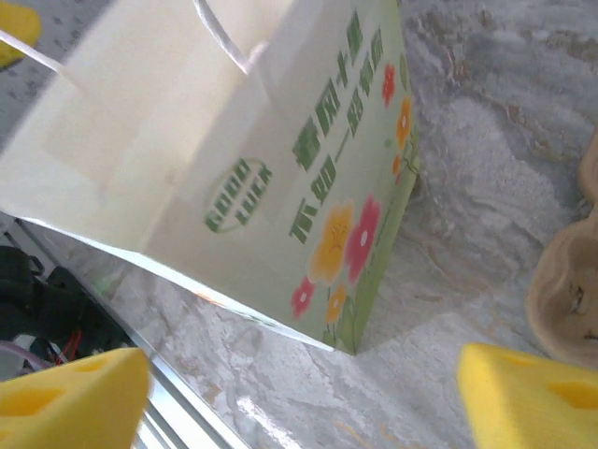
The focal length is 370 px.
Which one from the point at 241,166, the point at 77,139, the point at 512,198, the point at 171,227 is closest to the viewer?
the point at 171,227

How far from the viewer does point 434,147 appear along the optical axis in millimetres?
383

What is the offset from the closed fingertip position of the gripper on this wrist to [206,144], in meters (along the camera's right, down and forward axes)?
(-0.031, -0.061, 0.024)

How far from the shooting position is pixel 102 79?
191 mm

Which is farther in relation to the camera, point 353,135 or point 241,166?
point 353,135

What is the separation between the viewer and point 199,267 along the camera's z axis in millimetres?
126

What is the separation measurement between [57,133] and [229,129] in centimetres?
9.9

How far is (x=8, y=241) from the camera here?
2.116 ft

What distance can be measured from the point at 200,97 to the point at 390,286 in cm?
22.9

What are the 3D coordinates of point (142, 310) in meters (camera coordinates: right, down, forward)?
(-0.195, 0.105, 0.450)

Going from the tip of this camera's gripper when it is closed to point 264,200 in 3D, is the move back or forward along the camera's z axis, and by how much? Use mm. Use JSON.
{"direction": "forward", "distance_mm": 56}

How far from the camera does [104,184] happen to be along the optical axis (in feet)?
0.612

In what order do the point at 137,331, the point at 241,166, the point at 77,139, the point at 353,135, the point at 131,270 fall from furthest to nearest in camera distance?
the point at 131,270 → the point at 137,331 → the point at 353,135 → the point at 77,139 → the point at 241,166

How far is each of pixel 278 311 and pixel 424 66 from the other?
0.378 meters

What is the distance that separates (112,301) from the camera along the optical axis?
18.75 inches

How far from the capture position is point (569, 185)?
0.314 meters

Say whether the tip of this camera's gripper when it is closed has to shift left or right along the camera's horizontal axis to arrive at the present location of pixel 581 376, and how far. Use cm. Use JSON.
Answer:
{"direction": "right", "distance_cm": 5.5}

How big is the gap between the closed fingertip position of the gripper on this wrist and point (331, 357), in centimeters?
25.7

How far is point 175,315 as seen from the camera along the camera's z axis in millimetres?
425

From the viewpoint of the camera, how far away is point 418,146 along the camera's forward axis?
1.240ft

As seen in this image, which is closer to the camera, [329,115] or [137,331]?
[329,115]

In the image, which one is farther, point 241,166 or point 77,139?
point 77,139

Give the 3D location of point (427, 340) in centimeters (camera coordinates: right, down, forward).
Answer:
(10.7, 9.8, 30.7)

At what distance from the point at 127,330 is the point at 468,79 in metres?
0.495

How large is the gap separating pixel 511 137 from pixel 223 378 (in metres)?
0.372

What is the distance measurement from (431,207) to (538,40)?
22.3 cm

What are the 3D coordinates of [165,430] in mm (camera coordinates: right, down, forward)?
(-136, 209, 367)
